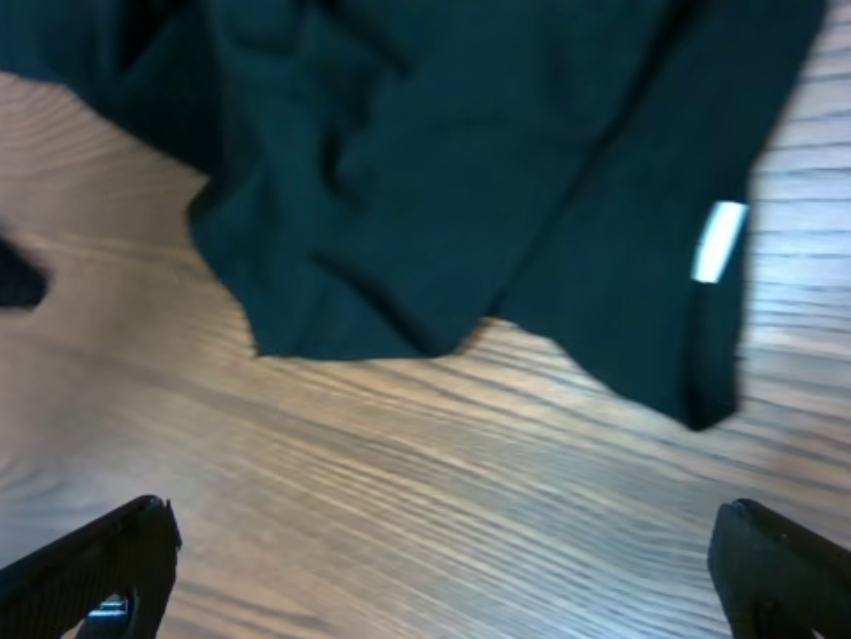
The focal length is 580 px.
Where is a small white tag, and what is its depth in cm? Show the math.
Position in the image: (729, 212)
Edge pixels: (702, 281), (733, 203)
Size in the image = √((733 − 702)² + (281 − 203)²) = 84 px
Real size ≈ 2.7 cm
Depth = focal length × real size / size in the image = 580 × 2.7 / 84 = 18.6 cm
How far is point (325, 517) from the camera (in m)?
0.271
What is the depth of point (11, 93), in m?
0.433
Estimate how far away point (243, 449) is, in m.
0.299
